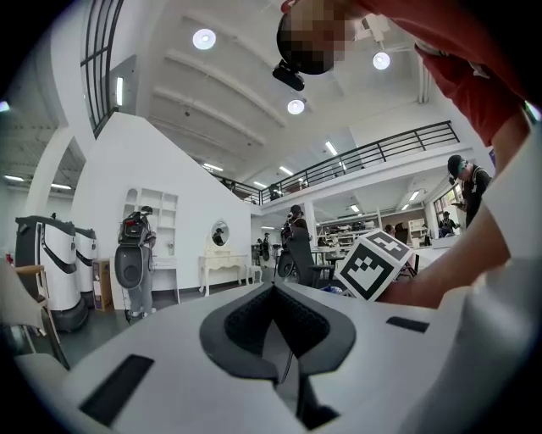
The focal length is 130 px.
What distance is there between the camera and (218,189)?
2770 mm

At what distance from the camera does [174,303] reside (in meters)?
1.173

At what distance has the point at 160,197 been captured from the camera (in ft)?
5.972

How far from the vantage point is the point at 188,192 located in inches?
87.49

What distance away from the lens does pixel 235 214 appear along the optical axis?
10.062 ft

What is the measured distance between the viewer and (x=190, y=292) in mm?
1531

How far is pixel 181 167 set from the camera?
212.5 centimetres
